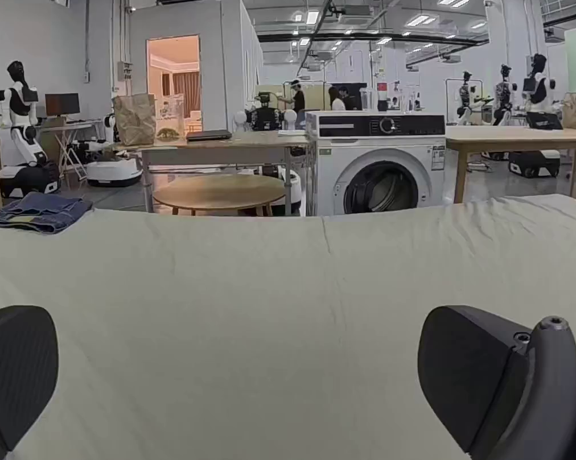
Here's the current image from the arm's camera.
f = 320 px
Prompt: Is the surface at column 486, row 282 nearer the camera than the surface at column 213, row 387 is? Reply YES or NO.
Response: NO

Prompt: Find which of the surface at column 317, row 132 and the surface at column 171, row 12 lies farther from the camera.
Response: The more distant is the surface at column 171, row 12.

Prompt: Depth estimate for the surface at column 159, row 140, please.
Response: The surface at column 159, row 140 sits about 142 centimetres away.

Prompt: Need the closer of the surface at column 468, row 208 and the surface at column 410, row 156 to the camera.
Response: The surface at column 468, row 208 is the nearer one.

